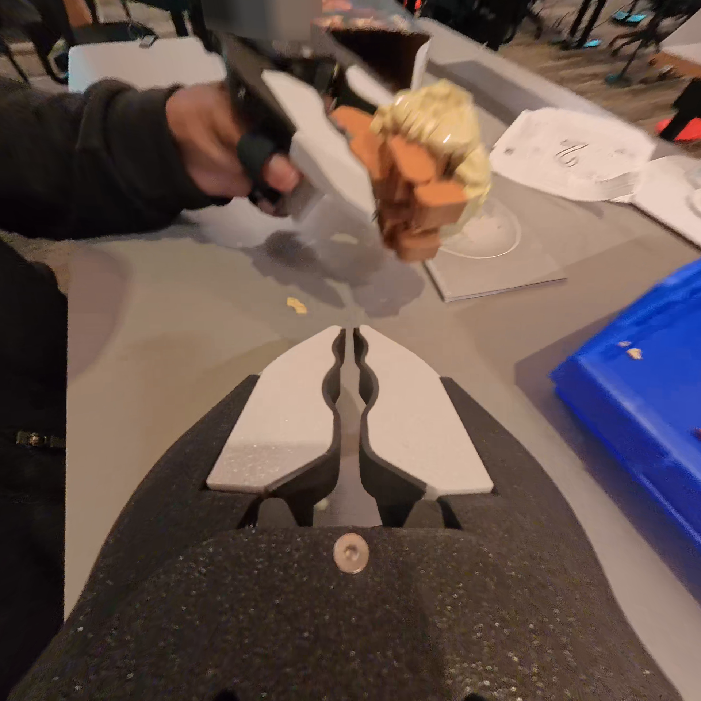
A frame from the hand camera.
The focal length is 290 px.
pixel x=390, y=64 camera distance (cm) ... 47.3
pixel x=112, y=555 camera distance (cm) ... 5.2
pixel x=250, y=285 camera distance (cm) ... 25.6
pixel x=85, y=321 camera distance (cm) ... 22.9
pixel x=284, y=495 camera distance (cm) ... 6.5
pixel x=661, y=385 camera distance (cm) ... 21.7
